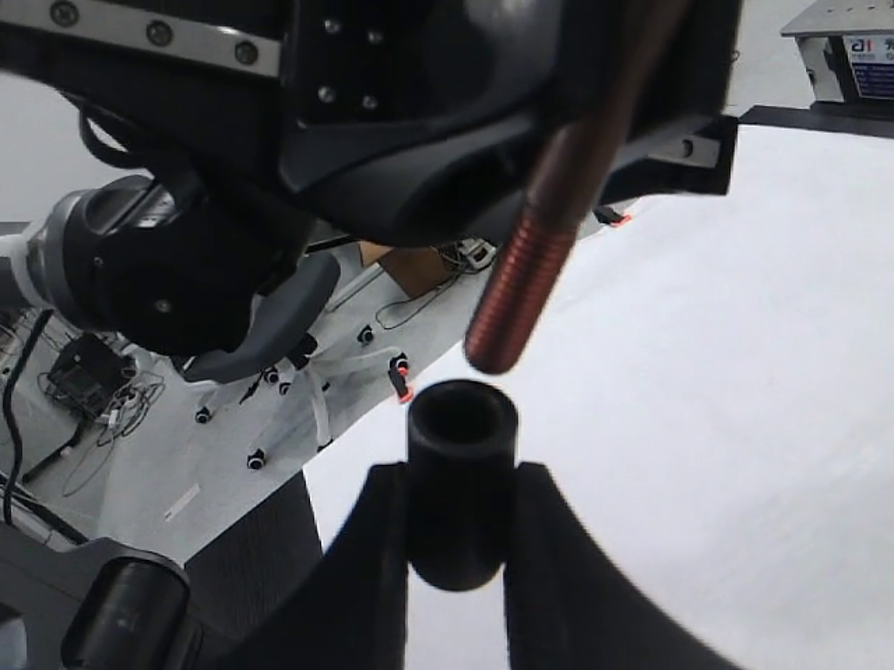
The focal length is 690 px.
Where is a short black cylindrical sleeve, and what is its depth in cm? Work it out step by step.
Position in the image: (461, 483)
Edge pixels: (460, 591), (462, 380)
Size in pixels = √((462 − 460)² + (591 − 380)²) = 211 px
Actual size ≈ 3.3 cm
Depth = focal length × actual size / size in pixels = 690 × 3.3 / 211 = 10.8 cm
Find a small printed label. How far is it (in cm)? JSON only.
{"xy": [854, 49], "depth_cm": 67.9}
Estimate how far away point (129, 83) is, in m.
0.143
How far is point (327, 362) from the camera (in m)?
2.704
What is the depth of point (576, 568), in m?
0.084
